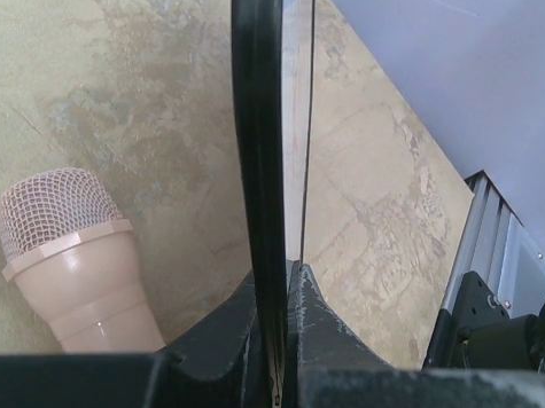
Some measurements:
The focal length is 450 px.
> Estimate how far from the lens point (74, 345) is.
17.4 cm
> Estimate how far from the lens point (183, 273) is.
24.5 cm
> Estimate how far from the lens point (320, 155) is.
37.2 cm
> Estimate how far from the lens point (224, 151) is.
30.3 cm
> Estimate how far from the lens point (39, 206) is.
17.3 cm
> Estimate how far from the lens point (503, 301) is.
45.6 cm
